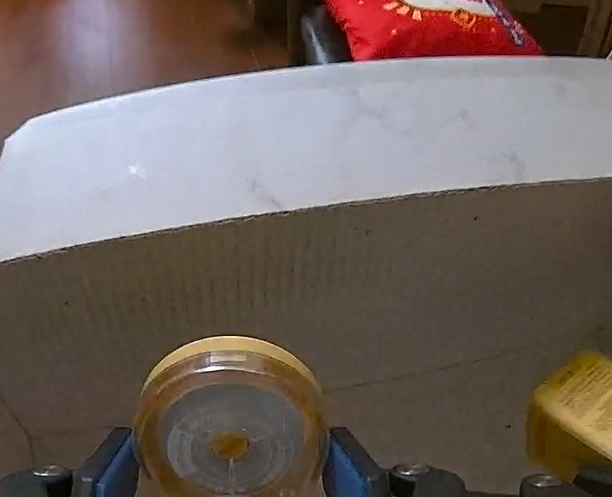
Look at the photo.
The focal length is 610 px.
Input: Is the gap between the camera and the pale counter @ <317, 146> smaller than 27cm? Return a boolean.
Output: false
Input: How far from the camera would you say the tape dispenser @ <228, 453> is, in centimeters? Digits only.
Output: 14.2
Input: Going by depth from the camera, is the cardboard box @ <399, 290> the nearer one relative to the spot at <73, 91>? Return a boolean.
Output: true
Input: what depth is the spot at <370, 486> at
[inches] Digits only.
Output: 4.3
